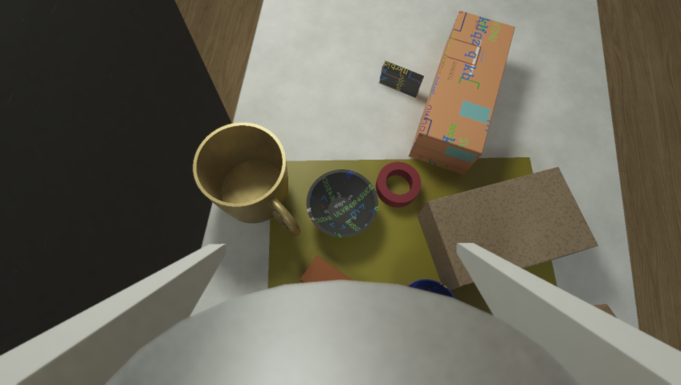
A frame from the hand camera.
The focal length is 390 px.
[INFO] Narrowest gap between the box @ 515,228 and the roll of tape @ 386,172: 1.7 cm
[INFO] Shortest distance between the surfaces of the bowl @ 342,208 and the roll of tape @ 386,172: 1.3 cm
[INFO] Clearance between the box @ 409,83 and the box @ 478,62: 1.5 cm
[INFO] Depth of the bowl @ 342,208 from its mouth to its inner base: 2.8 cm
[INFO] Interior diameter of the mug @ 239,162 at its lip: 8.6 cm
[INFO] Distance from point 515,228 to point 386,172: 15.3 cm
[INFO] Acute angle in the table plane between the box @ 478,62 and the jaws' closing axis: 70°
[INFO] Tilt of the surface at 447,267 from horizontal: 90°
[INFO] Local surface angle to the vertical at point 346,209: 90°
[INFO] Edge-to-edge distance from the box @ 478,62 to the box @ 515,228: 3.5 cm
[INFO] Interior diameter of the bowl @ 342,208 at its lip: 7.3 cm
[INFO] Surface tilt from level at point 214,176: 85°
